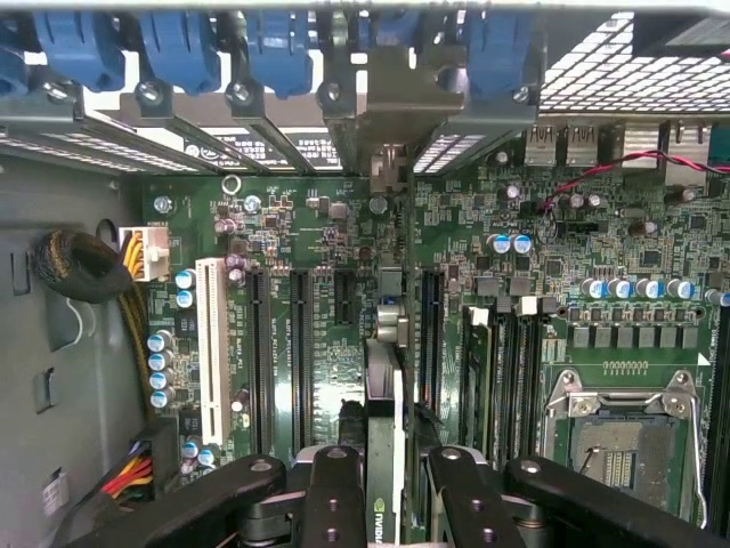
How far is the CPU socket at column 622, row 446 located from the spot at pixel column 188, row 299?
The 3D distance between the CPU socket at column 622, row 446 and the spot at pixel column 188, row 299 comes to 22.1 centimetres.
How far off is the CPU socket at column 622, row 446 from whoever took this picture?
The CPU socket at column 622, row 446 is at a depth of 21.9 centimetres.
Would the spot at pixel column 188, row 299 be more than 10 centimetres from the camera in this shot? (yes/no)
yes
